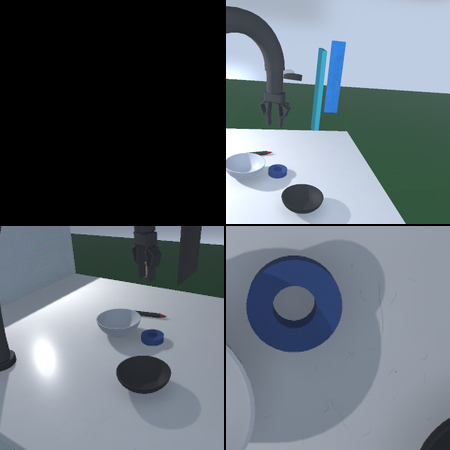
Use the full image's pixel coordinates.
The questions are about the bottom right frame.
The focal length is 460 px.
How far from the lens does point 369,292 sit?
0.357 m

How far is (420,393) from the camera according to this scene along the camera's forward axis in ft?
1.286

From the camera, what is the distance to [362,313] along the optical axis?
36.2 cm

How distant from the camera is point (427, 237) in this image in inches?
13.69
